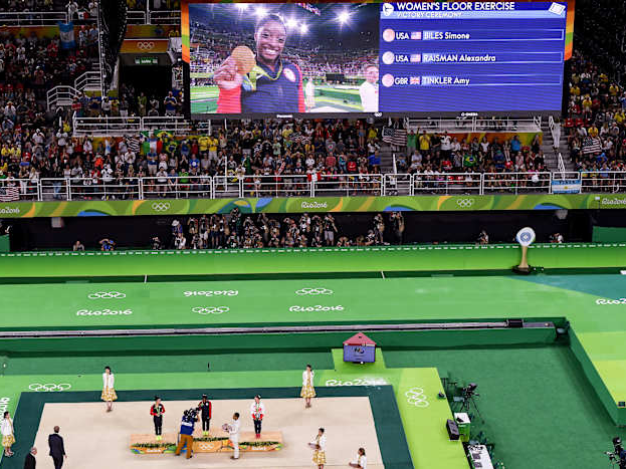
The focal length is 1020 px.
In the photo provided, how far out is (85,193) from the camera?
1395 inches

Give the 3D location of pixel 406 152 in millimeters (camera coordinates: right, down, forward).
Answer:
(3409, -3006, 37408)

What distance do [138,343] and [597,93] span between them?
20.5 metres

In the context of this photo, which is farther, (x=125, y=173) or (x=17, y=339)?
(x=125, y=173)

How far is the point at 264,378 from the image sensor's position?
2810 cm

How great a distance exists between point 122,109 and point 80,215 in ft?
15.8

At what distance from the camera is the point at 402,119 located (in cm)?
3778

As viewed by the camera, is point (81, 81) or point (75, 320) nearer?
point (75, 320)

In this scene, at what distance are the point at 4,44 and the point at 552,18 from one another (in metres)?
20.8

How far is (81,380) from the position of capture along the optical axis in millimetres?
27942

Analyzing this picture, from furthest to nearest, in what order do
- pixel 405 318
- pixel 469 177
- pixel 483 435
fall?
pixel 469 177 > pixel 405 318 > pixel 483 435

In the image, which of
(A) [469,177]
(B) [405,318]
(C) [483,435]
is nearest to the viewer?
(C) [483,435]

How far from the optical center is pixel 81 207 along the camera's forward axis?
3505 centimetres

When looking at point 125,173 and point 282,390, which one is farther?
point 125,173

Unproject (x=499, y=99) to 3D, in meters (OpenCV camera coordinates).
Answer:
(6.36, -4.58, 34.90)

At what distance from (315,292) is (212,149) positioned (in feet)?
23.0

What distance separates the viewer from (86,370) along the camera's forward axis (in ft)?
95.8

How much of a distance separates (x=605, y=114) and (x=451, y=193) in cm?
702

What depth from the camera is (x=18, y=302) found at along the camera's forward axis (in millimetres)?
31791

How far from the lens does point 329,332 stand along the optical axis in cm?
3016

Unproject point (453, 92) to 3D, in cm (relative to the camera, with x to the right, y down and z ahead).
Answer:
(477, -480, 3476)

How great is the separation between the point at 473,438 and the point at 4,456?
1147 centimetres

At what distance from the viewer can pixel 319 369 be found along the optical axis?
96.0 ft
